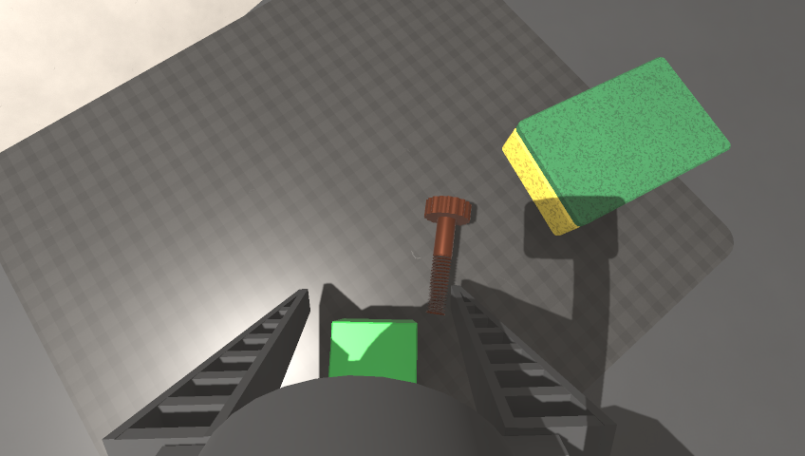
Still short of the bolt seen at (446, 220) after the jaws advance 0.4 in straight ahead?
yep

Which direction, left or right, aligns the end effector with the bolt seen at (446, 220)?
right

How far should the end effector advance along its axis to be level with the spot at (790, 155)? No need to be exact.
6 cm

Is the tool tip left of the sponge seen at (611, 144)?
yep

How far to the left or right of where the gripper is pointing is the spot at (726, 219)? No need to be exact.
right by 20 cm

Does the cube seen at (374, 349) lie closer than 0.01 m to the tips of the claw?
nope

